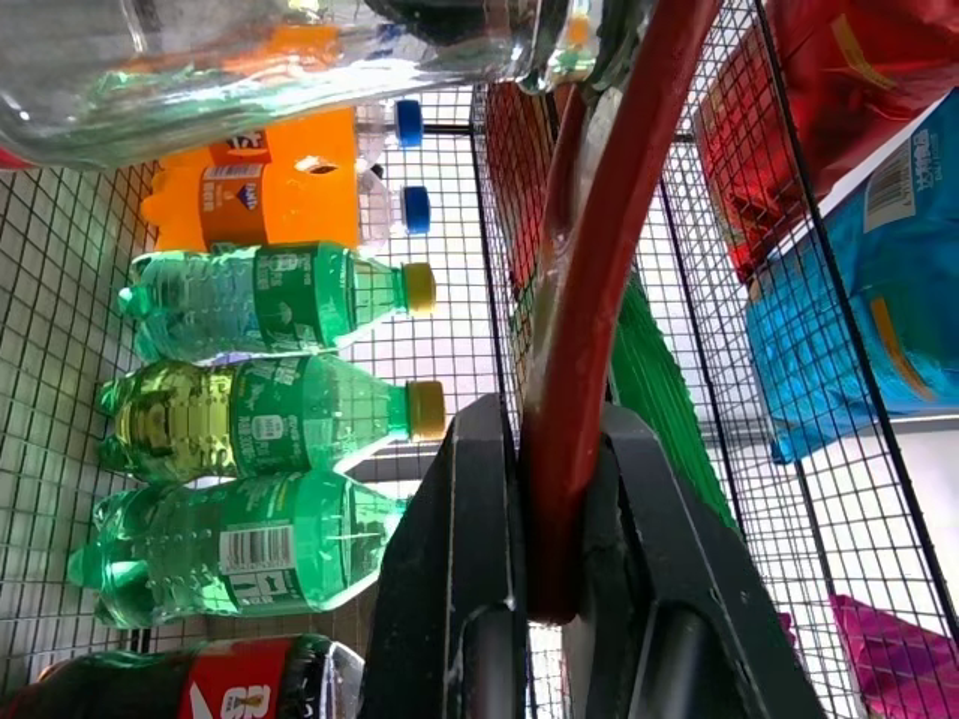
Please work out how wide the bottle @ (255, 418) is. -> roughly 5.4 cm
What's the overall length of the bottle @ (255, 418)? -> roughly 15.4 cm
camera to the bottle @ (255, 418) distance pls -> roughly 27.0 cm
